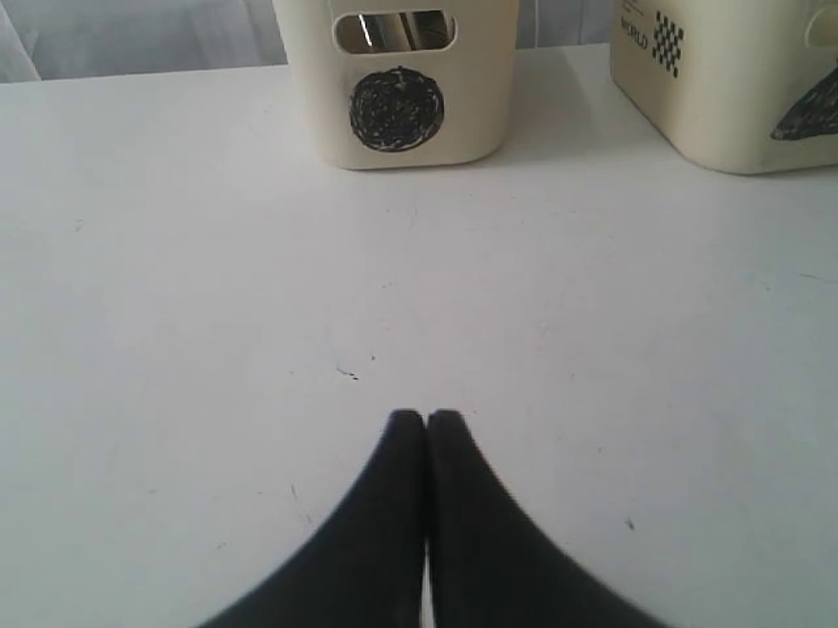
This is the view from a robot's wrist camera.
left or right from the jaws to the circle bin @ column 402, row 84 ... Left.
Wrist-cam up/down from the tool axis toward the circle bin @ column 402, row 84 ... Up.
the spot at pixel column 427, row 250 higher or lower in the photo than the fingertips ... Higher.
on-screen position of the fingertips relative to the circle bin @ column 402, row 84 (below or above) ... Below.
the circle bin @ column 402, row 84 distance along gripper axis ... 359 mm.
